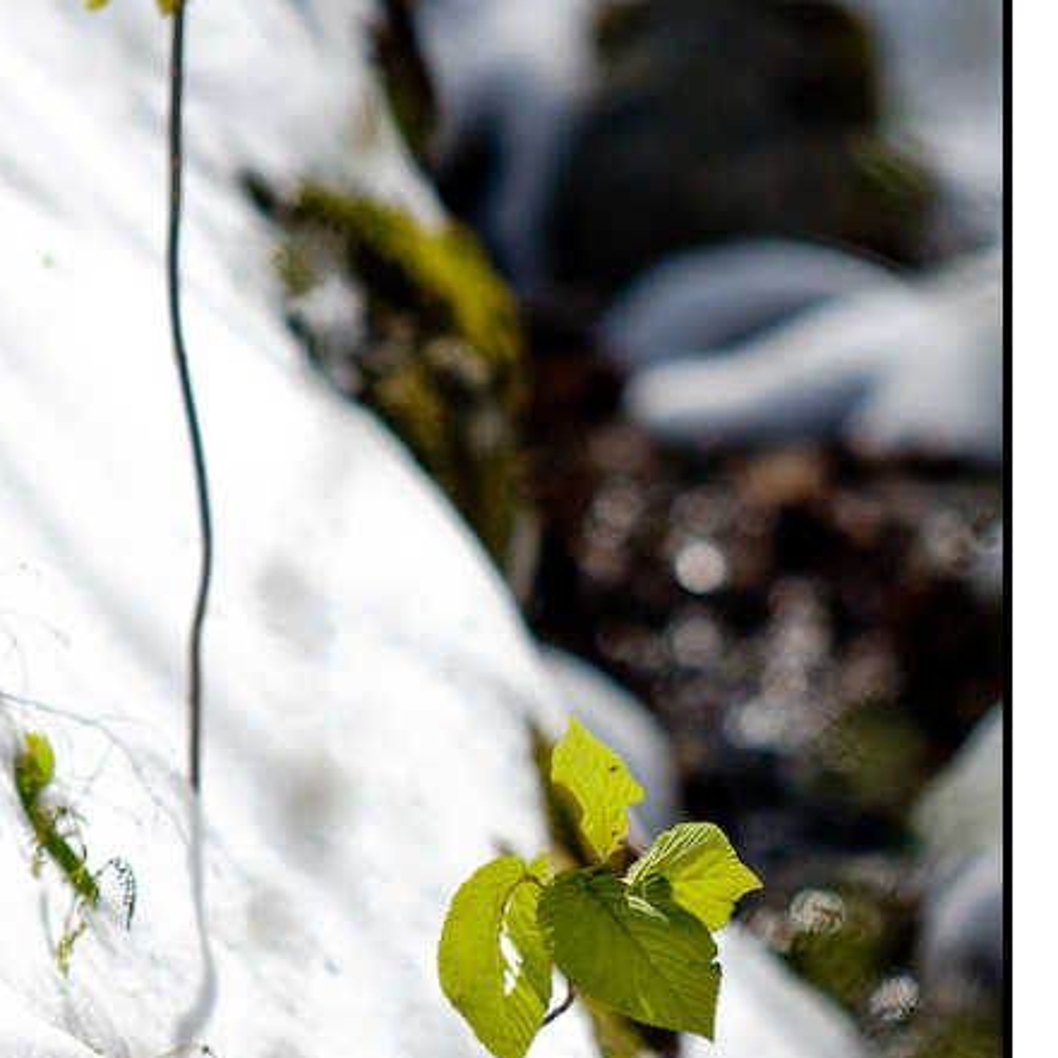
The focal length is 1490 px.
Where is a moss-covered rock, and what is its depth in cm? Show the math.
Position in the image: (730, 135)
Edge pixels: (567, 154), (879, 121)
Apparent size = √((879 - 567)² + (154 - 121)²) = 314 px
Physical size ≈ 33.8 cm
Distance = focal length · physical size / apparent size = 1490 · 33.8 / 314 = 160.4 cm
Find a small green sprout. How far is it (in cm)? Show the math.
Position in the image: (591, 920)
Edge pixels: (447, 996), (730, 843)
Apparent size = √((730 - 447)² + (996 - 843)²) = 322 px
Physical size ≈ 10.9 cm
Distance = focal length · physical size / apparent size = 1490 · 10.9 / 322 = 50.4 cm
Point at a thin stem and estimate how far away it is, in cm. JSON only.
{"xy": [176, 291], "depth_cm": 60.8}
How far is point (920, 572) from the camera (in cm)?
136.3
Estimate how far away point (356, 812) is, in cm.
68.0
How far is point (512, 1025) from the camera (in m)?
0.507
